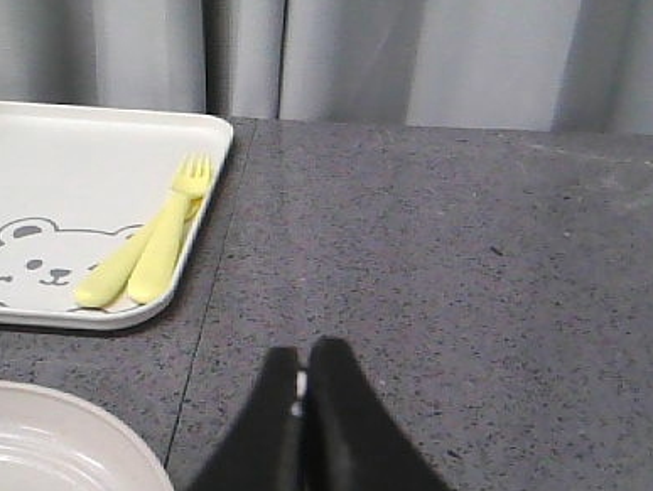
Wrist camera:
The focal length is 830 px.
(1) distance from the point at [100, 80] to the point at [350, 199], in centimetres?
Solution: 26.7 centimetres
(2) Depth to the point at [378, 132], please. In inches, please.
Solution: 26.5 inches
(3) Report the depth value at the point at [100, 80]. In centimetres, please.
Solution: 69.6 centimetres
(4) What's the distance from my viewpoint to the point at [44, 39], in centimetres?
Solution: 68.1 centimetres
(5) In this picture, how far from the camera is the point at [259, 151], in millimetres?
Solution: 631 millimetres
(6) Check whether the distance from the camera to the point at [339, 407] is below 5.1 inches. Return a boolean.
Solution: true
